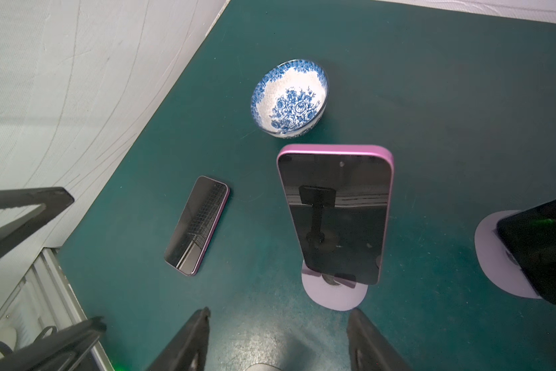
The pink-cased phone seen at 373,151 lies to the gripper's right.
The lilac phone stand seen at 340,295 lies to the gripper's right.
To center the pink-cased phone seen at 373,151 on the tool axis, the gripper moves 0.054 m right and 0.052 m up.
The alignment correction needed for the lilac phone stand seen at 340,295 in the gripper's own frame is 0.080 m right and 0.143 m down.
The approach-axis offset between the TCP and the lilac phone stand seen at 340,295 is 0.132 m.
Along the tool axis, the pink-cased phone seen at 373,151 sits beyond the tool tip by 0.056 m.
